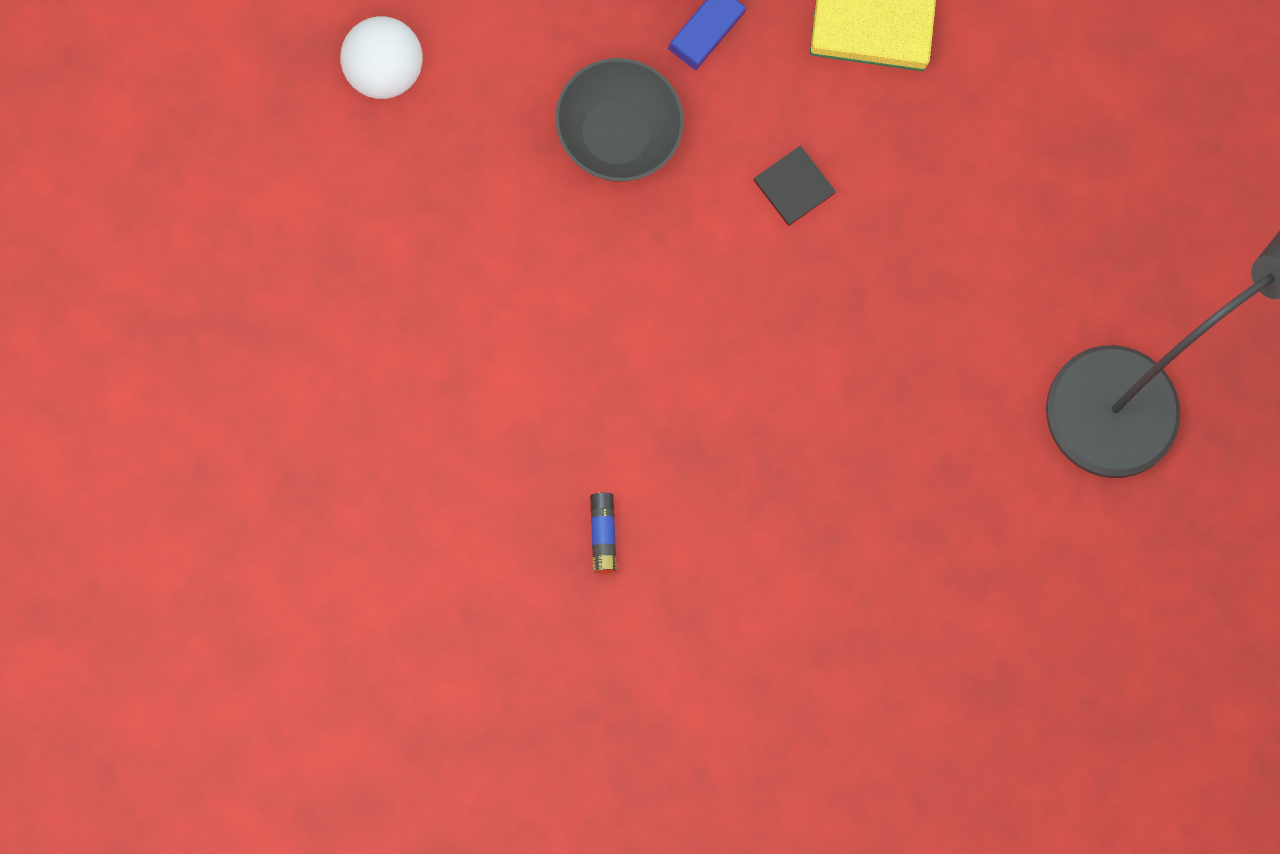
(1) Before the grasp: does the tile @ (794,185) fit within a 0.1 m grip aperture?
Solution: yep
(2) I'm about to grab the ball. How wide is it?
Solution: roughly 0.07 m
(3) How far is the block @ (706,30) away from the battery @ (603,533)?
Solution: roughly 0.48 m
